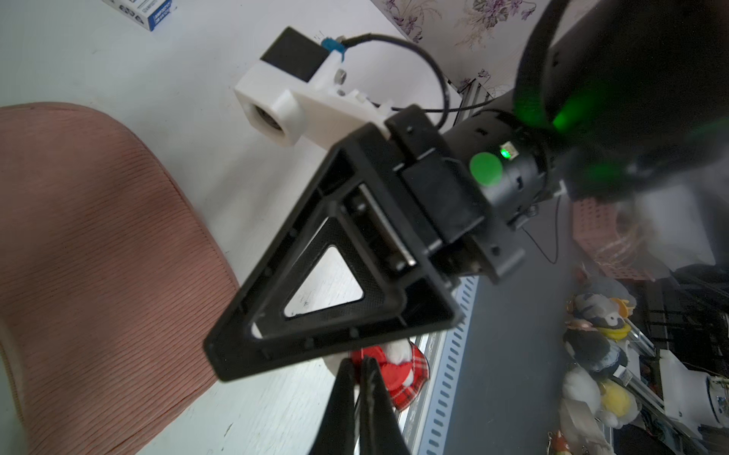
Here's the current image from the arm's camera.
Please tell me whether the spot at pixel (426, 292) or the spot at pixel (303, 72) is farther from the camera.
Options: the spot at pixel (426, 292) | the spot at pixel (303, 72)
the spot at pixel (303, 72)
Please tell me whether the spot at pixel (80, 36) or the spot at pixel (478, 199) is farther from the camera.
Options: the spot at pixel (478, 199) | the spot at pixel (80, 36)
the spot at pixel (80, 36)
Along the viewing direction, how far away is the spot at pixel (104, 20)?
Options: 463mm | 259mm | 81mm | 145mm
259mm
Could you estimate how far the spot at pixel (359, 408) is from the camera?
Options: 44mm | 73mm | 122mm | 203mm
73mm
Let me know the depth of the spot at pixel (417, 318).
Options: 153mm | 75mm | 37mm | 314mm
75mm
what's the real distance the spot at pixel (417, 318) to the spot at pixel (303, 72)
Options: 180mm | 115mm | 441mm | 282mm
115mm
